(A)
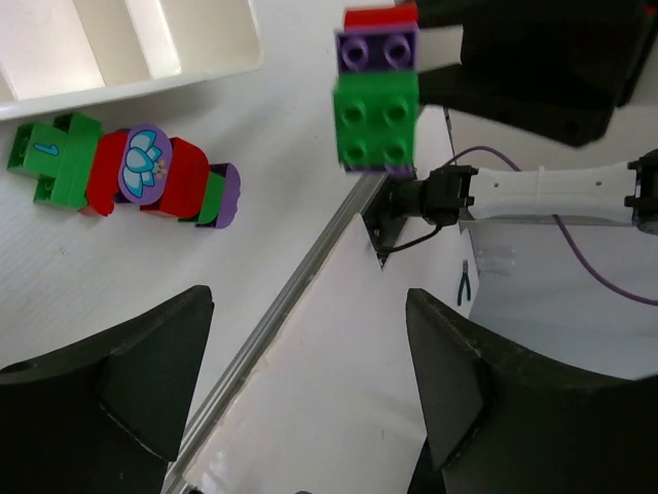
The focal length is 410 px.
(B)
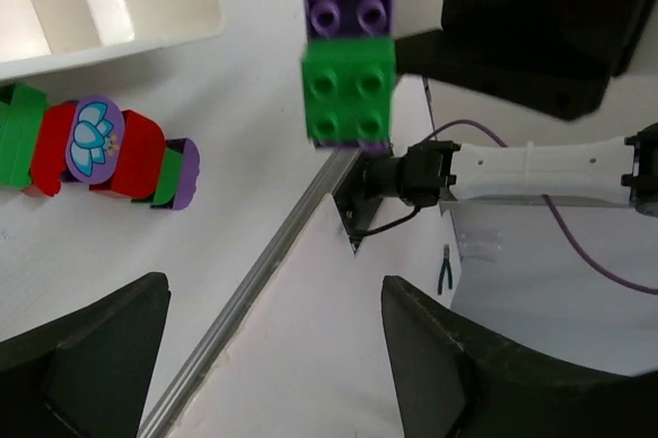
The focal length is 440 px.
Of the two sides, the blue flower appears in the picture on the left.
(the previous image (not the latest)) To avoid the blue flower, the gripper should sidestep right.
